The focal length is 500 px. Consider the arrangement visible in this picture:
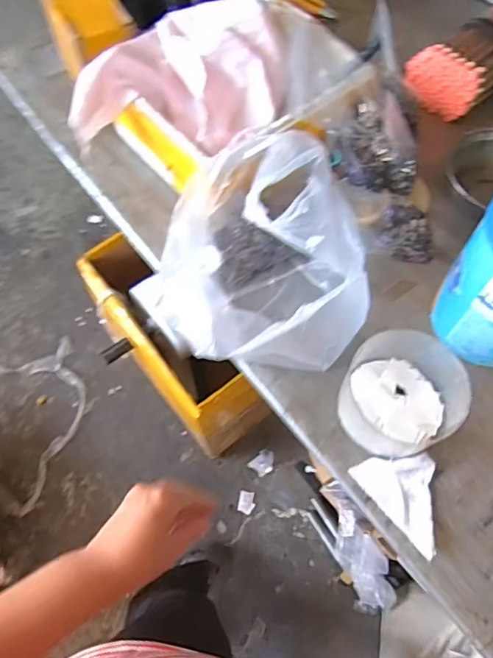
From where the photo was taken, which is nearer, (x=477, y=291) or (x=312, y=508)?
(x=477, y=291)

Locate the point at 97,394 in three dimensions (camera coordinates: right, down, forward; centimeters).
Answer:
(-40.9, 18.1, 136.5)

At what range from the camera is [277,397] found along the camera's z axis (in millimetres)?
549

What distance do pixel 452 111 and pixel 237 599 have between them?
1080 mm

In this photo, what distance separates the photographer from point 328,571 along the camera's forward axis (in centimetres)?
118.3

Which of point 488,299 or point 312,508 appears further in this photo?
point 312,508

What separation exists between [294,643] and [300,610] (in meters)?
0.07

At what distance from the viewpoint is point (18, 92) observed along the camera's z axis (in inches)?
30.41

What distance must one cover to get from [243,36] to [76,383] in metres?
1.03

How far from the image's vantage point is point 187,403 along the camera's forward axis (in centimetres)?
98.1

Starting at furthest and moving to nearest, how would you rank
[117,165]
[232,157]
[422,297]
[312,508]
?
1. [312,508]
2. [117,165]
3. [422,297]
4. [232,157]

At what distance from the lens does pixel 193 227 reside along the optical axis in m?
0.57

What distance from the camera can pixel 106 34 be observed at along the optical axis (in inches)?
25.92

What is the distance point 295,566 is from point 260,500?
170 mm

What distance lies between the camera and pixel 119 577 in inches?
15.26

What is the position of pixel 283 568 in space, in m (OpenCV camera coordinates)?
(0.088, 0.570, 1.183)

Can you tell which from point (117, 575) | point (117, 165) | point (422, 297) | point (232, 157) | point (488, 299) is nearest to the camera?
point (117, 575)

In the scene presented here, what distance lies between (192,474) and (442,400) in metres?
0.86

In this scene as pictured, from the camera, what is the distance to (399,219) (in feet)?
2.06

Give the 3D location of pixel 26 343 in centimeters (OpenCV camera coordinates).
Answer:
(-63.9, 4.2, 144.7)

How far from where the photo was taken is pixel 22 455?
130.9 centimetres

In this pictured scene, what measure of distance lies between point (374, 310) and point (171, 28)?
0.45m

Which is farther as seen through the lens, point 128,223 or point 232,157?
point 128,223
